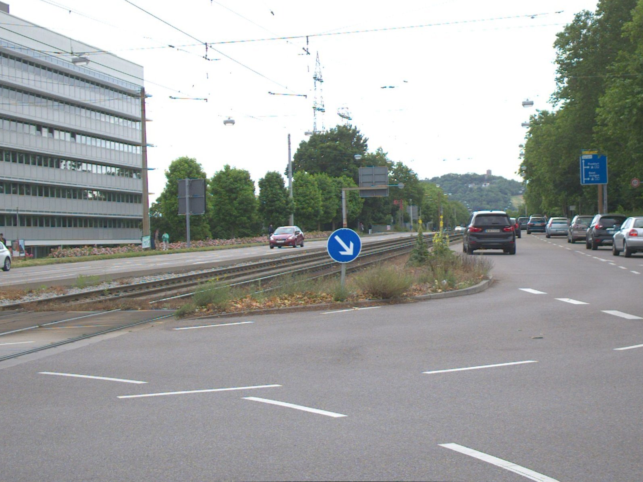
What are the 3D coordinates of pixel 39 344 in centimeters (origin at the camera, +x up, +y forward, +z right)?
(-127, 1705, -348)

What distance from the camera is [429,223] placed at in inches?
1647

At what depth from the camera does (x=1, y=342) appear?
17675 mm

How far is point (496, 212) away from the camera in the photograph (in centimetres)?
4960

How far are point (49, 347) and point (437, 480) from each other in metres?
9.75

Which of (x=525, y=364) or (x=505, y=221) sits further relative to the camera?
(x=505, y=221)

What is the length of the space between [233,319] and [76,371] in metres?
6.88

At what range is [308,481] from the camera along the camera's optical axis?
794 cm

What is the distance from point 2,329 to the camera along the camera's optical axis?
64.8ft

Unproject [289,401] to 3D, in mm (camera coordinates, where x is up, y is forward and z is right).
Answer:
(-1307, 11276, -266)

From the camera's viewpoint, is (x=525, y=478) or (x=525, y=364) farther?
(x=525, y=364)

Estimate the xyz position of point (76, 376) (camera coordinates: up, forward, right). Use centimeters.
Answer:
(-130, 1331, -236)

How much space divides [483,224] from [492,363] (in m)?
35.8

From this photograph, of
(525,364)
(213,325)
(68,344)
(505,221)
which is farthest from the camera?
(505,221)

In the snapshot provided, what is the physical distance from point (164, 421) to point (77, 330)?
8.98 m

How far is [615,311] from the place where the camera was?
20.9 metres

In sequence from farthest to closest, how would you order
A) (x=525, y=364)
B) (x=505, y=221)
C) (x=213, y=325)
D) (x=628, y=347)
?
(x=505, y=221)
(x=213, y=325)
(x=628, y=347)
(x=525, y=364)

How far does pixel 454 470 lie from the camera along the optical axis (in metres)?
8.18

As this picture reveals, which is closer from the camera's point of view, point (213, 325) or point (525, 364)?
point (525, 364)

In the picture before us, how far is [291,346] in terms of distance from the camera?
1633 centimetres

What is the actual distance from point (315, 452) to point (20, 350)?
27.0 feet

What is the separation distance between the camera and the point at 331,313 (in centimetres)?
2101

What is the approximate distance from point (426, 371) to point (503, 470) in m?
5.19
